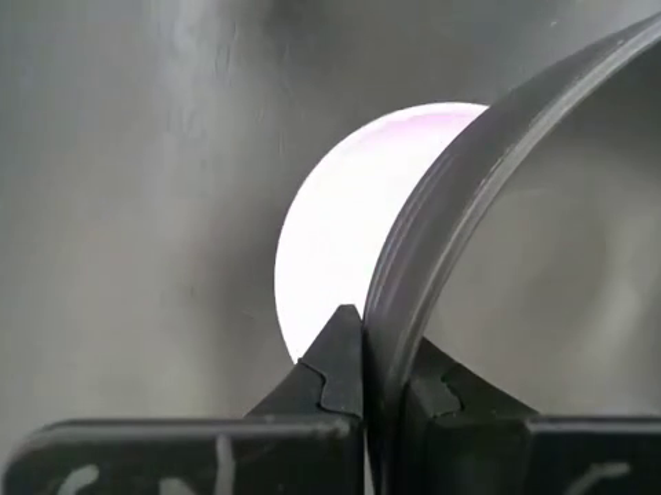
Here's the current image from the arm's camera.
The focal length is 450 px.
Query: Which is farther out, point <591, 36> or point <238, 168>?
A) point <591, 36>
B) point <238, 168>
Result: A
Query: Which is farther out, point <237, 95> or point <528, 189>?
A) point <528, 189>
B) point <237, 95>
Result: B
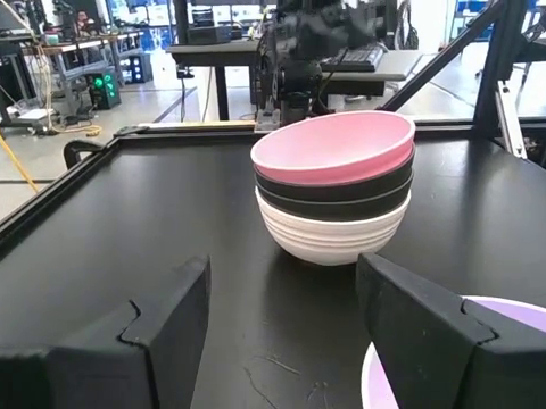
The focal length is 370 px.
Query: Which is farther out, point <7, 141> or point <382, 177>?
A) point <382, 177>
B) point <7, 141>
Result: B
Query: Which is farther out, point <362, 288> or point <414, 208>?
A) point <362, 288>
B) point <414, 208>
Result: B
